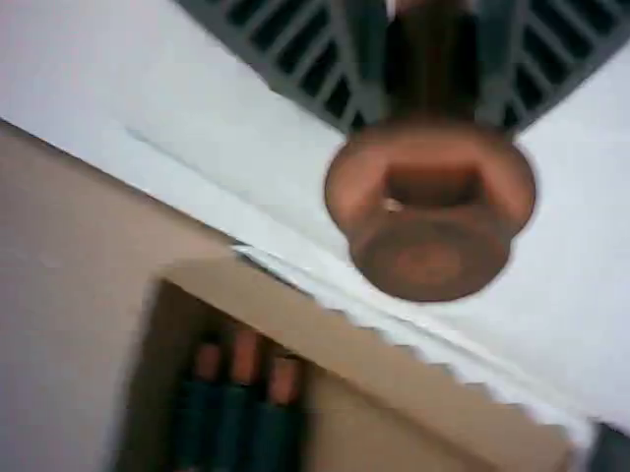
**Question:** What is the true 3D distance from pixel (305, 385) to pixel (52, 130)?
**Answer:** It comes to 24.0 centimeters.

**Question:** So how far away from us is pixel (220, 334) in this picture?
**Answer:** It's 31.2 centimeters away.

**Question:** What's the range from the camera to pixel (101, 180)?
**Answer:** The depth is 29.7 centimeters.

**Question:** Please tell me the depth of pixel (80, 142) as seen from the camera.
**Answer:** About 29.0 centimeters.

**Question:** camera to pixel (32, 448) distance pls
**Answer:** 26.7 centimeters from the camera.

**Question:** Report the depth value at pixel (305, 385).
**Answer:** It's roughly 31.8 centimeters from the lens.

